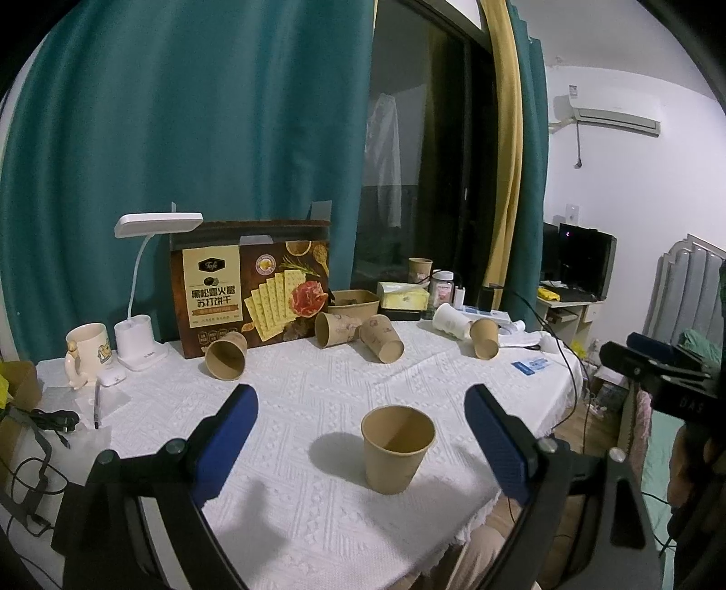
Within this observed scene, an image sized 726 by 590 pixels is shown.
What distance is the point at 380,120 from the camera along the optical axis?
1.355 metres

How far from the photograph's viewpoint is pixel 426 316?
0.757 m

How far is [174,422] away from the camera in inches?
12.24

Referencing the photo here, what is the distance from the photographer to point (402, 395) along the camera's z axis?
0.440 metres

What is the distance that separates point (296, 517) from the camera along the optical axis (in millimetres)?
219

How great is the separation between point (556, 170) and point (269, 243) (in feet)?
7.710

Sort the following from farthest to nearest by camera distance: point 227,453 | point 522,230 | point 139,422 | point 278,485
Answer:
point 522,230, point 139,422, point 278,485, point 227,453

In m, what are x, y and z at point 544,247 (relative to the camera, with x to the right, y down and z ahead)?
(1.176, -0.397, 1.460)

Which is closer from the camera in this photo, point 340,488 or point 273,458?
point 340,488

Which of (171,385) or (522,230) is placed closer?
(171,385)

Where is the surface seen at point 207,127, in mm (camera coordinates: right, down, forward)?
(-323, -387, 433)

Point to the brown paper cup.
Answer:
(398, 446)

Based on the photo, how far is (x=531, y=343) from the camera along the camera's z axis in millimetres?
609

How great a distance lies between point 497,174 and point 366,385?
3.601 ft

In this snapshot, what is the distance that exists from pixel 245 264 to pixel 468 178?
3.763 feet

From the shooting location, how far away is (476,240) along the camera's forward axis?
1.226 meters

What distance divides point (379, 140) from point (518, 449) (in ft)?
5.557

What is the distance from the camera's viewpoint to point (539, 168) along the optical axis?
0.960 metres
